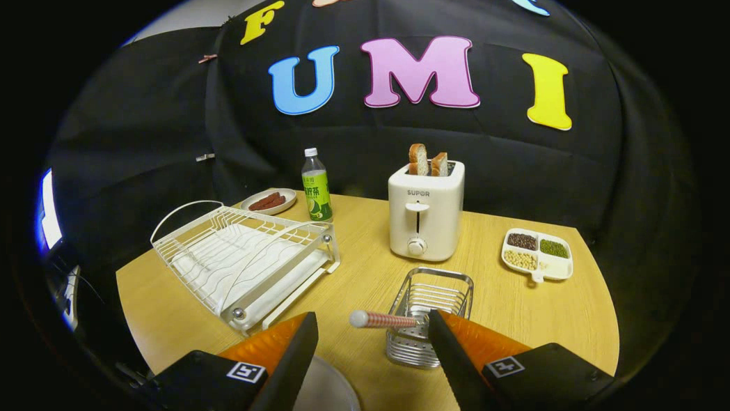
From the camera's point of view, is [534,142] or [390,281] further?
[534,142]

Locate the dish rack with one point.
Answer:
(246, 260)

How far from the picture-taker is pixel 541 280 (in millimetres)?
276

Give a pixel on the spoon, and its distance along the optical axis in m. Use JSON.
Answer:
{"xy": [386, 321], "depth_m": 0.162}

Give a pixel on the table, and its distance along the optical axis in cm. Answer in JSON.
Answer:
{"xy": [548, 313], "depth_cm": 21.5}

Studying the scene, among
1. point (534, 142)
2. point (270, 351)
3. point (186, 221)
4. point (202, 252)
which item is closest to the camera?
point (270, 351)

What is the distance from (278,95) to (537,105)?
2.865 feet

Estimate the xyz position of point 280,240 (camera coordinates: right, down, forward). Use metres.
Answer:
(-0.193, 0.088, 0.485)

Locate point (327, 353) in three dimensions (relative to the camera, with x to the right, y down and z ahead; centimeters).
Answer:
(-4.8, 20.2, 21.6)

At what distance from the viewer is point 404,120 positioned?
0.627 m

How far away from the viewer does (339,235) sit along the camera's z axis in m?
0.517

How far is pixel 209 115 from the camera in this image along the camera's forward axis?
0.807 m

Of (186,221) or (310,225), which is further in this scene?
(186,221)

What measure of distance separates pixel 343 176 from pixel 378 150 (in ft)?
0.542

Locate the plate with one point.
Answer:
(323,410)

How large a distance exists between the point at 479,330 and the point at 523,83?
2.430ft

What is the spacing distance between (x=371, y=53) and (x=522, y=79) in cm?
46.7

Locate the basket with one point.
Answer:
(427, 317)

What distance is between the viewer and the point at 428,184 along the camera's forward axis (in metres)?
0.346

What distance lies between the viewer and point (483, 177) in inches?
24.48

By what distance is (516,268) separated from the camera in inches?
12.59

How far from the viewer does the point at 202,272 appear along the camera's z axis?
382 mm
